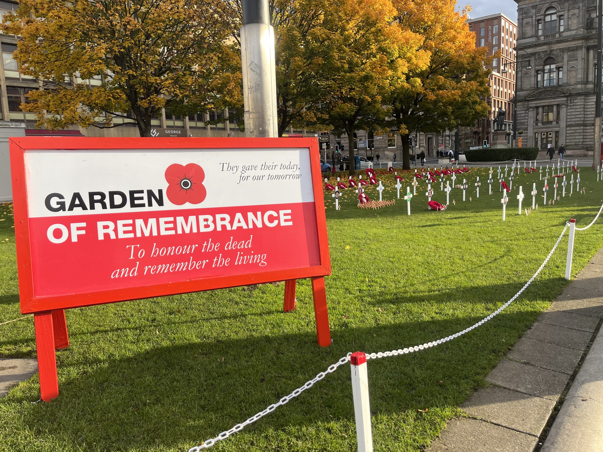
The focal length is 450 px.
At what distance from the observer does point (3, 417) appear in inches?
130

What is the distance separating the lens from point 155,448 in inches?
115

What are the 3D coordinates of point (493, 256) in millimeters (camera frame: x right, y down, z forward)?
(3236, 518, 7559)

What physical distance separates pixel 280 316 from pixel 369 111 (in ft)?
81.1

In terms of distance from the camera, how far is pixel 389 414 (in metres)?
3.24

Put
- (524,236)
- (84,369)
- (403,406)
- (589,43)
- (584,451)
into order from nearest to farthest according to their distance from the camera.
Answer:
(584,451), (403,406), (84,369), (524,236), (589,43)

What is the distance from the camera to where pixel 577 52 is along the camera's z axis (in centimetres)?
6278

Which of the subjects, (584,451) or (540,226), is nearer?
(584,451)

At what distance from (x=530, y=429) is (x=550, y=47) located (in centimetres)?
7571

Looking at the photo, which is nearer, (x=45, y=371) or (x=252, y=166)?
(x=45, y=371)

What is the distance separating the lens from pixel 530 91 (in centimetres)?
6750

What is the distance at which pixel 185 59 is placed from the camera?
19406 mm

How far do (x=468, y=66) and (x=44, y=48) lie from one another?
26707 millimetres

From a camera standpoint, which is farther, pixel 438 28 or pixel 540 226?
pixel 438 28

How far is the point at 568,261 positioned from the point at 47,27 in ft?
59.1

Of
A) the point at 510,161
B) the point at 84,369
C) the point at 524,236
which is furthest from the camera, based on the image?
the point at 510,161

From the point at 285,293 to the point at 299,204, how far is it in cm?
140

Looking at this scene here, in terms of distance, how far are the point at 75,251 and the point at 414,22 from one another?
31.3m

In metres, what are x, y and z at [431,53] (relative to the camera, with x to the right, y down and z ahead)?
(8.66, -11.48, 29.84)

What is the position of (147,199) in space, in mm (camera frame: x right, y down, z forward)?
(-1336, -230, 3895)

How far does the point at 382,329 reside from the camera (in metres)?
4.69

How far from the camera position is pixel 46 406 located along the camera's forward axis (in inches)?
134

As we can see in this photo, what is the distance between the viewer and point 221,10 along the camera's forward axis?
19.6 metres
